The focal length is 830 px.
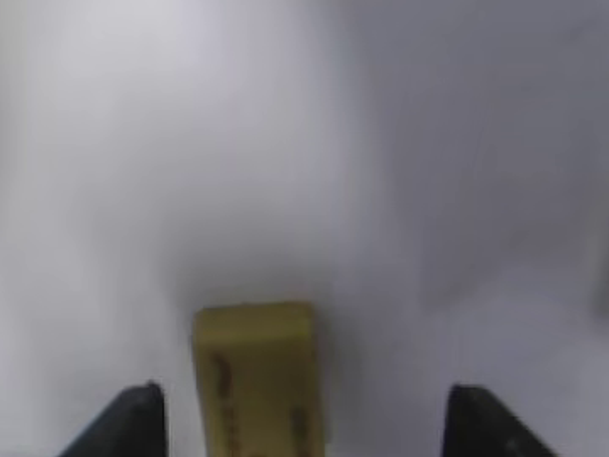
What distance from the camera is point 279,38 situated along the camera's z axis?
13.6 centimetres

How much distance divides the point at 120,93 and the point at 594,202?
84 mm

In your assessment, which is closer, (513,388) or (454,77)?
(454,77)

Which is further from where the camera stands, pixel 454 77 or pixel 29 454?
pixel 29 454

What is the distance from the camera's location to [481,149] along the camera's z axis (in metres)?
0.143

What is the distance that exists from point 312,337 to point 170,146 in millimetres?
42

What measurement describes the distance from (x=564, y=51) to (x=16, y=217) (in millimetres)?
98

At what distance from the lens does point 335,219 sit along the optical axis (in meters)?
0.148

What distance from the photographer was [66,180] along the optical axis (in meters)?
0.145

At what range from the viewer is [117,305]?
0.505ft

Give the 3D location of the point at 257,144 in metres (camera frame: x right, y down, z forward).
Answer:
(-0.008, -0.014, 0.143)

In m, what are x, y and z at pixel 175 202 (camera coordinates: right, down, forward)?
(-0.023, -0.005, 0.146)

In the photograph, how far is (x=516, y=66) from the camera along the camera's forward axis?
138 millimetres

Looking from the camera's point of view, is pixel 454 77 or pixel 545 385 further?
pixel 545 385

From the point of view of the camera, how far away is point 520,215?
0.147 metres

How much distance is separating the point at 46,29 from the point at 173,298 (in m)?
0.052

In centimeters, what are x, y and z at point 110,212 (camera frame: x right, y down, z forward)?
(-3.4, -0.3, 14.7)

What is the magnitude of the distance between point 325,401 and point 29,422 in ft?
0.191

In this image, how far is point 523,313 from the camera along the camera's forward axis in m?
0.155

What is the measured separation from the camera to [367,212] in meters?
0.147
